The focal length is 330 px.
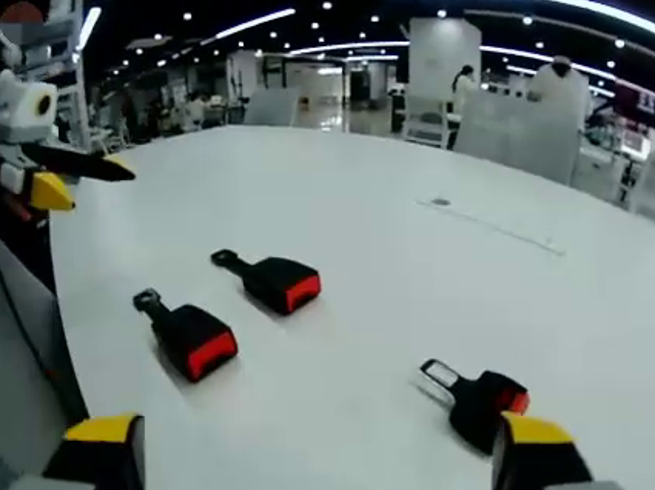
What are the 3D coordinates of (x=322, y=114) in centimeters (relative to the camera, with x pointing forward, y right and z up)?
(576.7, -5.6, 244.1)

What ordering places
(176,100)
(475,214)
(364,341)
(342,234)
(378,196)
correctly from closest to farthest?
(364,341)
(342,234)
(475,214)
(378,196)
(176,100)

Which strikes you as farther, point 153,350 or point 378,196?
point 378,196

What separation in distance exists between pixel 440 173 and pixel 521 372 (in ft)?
2.124

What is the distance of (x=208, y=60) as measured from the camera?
5481 mm

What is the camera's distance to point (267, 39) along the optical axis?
18.582 feet

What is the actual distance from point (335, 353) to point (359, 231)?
238mm

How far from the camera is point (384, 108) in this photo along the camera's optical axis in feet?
18.449

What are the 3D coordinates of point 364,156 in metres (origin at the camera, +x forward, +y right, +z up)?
(0.932, 0.110, 0.261)

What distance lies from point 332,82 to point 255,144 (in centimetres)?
541.5

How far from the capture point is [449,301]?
31.9 cm

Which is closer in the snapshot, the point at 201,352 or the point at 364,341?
the point at 201,352

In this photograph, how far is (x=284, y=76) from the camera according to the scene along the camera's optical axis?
567.0 centimetres

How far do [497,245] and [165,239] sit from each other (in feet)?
1.603

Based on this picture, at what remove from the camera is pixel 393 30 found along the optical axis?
16.702 feet

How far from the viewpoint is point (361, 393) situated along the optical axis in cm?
21.8

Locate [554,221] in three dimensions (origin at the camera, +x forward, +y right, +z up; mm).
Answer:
(553, 466, 61)

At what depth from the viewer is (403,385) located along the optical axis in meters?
0.224

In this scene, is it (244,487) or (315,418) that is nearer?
(244,487)

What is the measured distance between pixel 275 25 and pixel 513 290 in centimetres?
670.6

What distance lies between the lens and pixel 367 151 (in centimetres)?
99.6

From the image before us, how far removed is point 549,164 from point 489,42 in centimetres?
554.5

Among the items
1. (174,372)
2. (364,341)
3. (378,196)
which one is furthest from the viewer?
(378,196)
